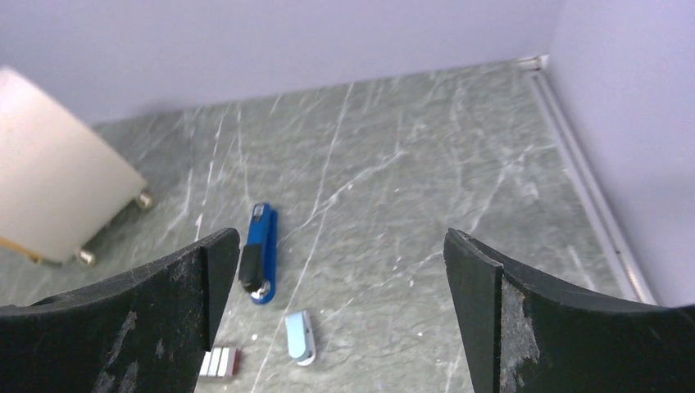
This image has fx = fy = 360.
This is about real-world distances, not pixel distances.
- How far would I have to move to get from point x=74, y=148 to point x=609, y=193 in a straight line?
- Just about 76.7 cm.
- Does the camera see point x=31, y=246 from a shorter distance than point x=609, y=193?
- Yes.
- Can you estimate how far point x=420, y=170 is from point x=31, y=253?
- It's about 58.0 cm.
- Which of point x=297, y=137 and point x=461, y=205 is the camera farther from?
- Point x=297, y=137, by depth.
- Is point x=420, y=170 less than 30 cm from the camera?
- No.
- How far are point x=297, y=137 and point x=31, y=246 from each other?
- I get 41.8 cm.
